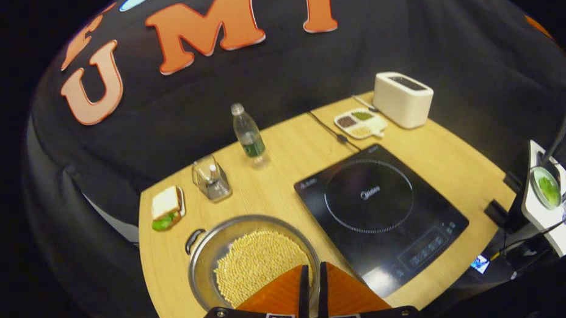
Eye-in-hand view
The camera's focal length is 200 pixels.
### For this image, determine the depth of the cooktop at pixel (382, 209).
0.309 m

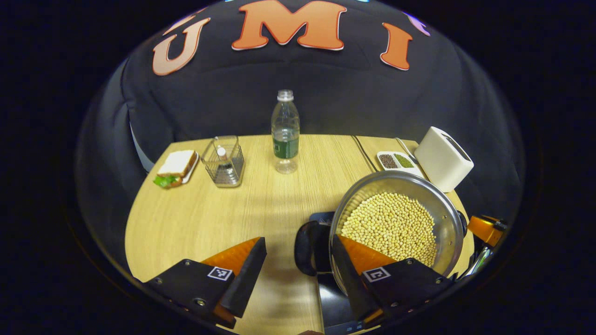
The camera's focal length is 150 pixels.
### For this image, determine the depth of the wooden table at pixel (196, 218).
0.263 m

